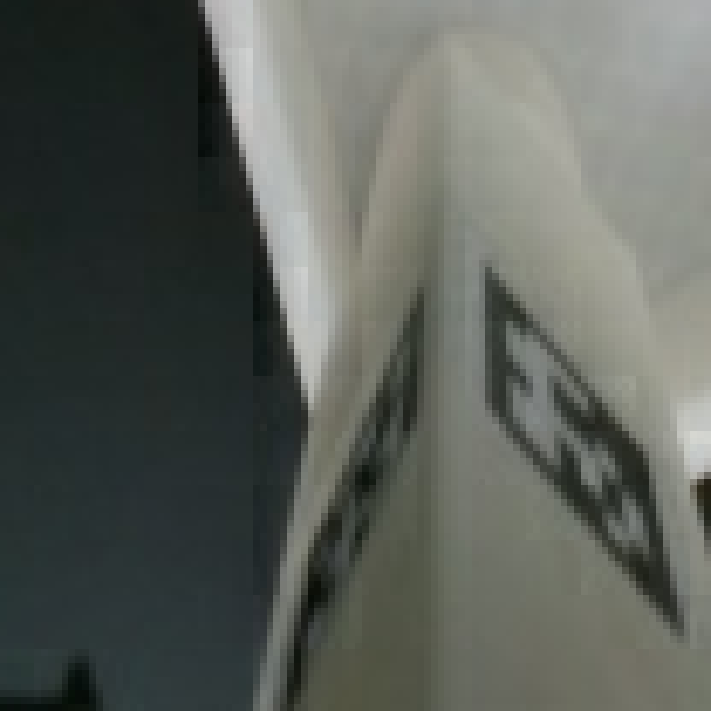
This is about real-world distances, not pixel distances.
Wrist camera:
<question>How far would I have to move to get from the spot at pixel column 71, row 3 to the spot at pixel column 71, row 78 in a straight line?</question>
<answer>I get 0.7 cm.</answer>
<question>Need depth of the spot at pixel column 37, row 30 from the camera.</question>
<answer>Looks like 17.6 cm.</answer>
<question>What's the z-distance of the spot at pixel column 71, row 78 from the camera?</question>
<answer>Around 17.7 cm.</answer>
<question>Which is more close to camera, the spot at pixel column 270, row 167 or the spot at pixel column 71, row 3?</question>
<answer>The spot at pixel column 270, row 167 is in front.</answer>
